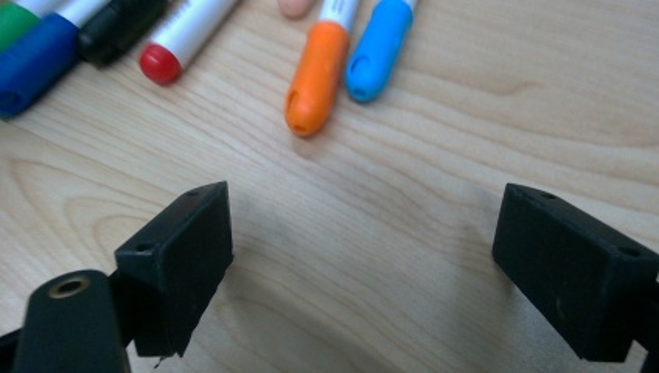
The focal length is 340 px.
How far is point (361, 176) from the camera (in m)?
0.117
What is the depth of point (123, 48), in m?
0.146
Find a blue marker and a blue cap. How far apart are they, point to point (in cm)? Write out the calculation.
Blue marker: pixel (372, 64), depth ~ 12.2 cm
Blue cap: pixel (39, 58), depth ~ 13.1 cm
Difference across the image ~ 12.9 cm
Depth difference = 13.1 - 12.2 = 0.9 cm
Straight-line distance = sqrt(difference across the image**2 + depth difference**2) = sqrt(12.9**2 + 0.9**2) = 12.9 cm
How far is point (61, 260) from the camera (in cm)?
10.6
